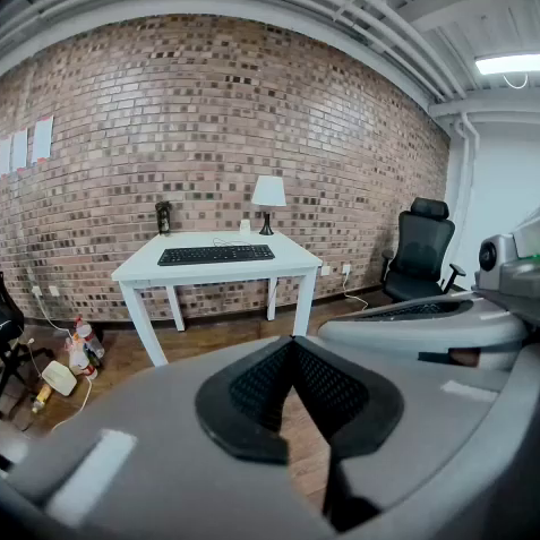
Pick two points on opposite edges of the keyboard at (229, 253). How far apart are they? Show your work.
Physical span: about 43.1 cm
Endpoints: (160, 257), (270, 251)
Span in the image = sqrt((270 - 160)^2 + (257 - 251)^2) = 110 px
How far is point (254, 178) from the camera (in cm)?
106.0
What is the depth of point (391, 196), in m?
1.61
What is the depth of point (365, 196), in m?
1.46
